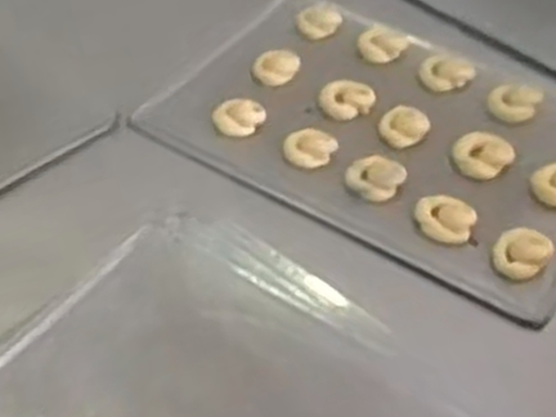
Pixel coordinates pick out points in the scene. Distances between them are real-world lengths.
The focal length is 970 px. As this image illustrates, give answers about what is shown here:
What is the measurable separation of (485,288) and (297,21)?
426 mm

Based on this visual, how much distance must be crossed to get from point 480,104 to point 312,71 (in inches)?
7.52

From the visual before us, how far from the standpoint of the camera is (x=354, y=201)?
95.9cm

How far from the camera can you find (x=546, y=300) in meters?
0.884

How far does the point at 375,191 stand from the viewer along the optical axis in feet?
3.150

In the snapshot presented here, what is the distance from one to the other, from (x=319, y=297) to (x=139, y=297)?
0.152 meters

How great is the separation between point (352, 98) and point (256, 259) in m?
0.301

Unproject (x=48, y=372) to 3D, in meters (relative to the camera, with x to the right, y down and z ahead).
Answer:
(-0.166, 0.118, 0.693)

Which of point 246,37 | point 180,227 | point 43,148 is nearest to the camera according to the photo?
point 180,227

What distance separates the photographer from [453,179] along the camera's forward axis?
100.8 centimetres

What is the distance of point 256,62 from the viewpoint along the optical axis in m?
1.084

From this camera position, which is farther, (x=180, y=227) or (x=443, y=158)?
(x=443, y=158)

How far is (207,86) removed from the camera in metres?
1.042

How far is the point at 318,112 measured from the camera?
105.4 centimetres

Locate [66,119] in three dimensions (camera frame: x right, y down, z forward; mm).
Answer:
(-222, -94, 996)

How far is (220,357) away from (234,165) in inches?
12.01

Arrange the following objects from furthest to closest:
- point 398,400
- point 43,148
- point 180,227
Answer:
point 43,148
point 180,227
point 398,400

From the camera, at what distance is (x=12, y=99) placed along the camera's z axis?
3.336 ft

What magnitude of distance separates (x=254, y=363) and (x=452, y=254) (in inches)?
11.14

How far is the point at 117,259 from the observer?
770 mm

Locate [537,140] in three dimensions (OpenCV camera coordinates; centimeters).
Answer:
(28.2, -7.5, 108.0)
